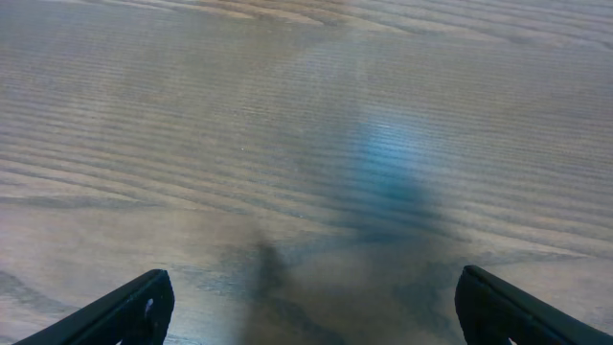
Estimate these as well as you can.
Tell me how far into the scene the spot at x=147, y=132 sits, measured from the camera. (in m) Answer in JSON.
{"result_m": 0.215}
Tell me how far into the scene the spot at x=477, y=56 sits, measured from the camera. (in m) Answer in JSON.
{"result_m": 0.253}
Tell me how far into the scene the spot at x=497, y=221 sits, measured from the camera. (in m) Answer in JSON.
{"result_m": 0.188}
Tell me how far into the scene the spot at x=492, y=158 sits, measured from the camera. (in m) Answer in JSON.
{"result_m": 0.208}
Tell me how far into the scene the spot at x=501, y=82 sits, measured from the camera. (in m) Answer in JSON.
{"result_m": 0.240}
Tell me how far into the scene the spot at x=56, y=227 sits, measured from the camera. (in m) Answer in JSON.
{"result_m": 0.183}
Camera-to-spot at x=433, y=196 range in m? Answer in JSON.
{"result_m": 0.195}
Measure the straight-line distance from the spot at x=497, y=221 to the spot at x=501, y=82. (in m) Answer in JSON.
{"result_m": 0.118}
